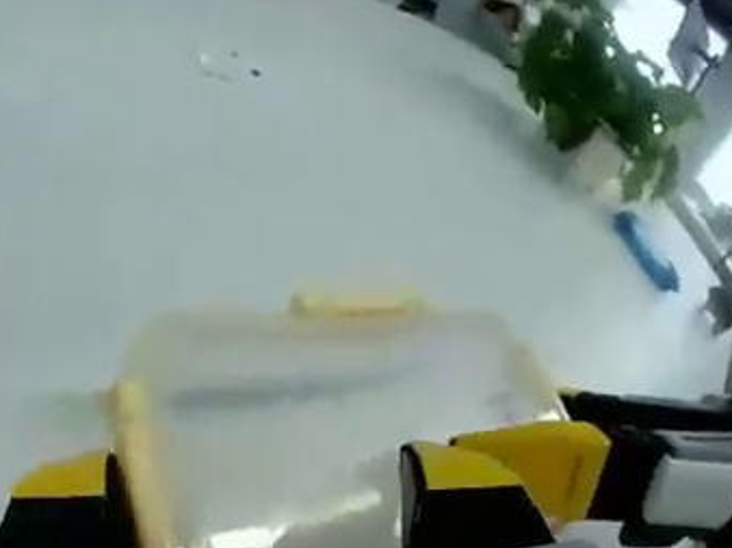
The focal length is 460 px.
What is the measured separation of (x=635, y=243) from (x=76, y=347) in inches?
32.74

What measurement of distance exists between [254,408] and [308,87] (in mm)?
346

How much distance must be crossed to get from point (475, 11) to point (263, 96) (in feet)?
3.92

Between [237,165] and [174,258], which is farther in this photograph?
[237,165]

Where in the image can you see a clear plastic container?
(278, 468)

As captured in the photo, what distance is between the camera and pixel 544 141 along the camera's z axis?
847 mm

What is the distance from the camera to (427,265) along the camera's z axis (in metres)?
0.34

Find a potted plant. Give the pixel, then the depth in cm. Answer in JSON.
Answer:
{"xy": [605, 89], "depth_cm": 59.3}

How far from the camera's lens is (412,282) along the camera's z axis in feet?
1.02

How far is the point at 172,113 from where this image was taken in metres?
0.29

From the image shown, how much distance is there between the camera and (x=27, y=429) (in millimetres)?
128

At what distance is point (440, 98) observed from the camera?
0.64 metres

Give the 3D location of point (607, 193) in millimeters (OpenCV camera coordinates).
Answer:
(537, -159, 897)

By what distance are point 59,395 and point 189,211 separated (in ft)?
0.43

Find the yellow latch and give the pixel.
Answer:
(139,481)

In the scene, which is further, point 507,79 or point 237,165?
point 507,79

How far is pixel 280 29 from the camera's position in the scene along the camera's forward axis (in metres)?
0.51

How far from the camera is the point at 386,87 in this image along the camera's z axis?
54.6 centimetres

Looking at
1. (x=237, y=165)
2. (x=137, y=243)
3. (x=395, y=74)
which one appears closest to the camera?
(x=137, y=243)

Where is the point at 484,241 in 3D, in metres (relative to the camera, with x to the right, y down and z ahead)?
(0.108, -0.028, 0.410)
